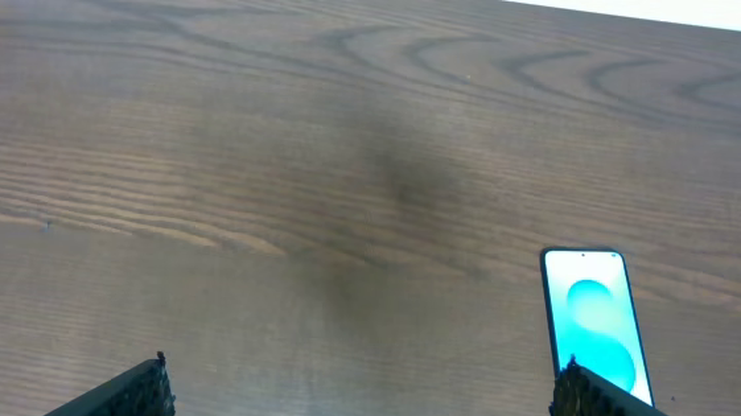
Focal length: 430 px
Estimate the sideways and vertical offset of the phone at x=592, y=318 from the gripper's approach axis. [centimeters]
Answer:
right: 19.2 centimeters / down: 15.1 centimeters
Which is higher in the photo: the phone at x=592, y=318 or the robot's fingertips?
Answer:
the phone at x=592, y=318
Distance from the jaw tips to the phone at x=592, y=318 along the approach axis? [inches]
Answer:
around 9.0 inches
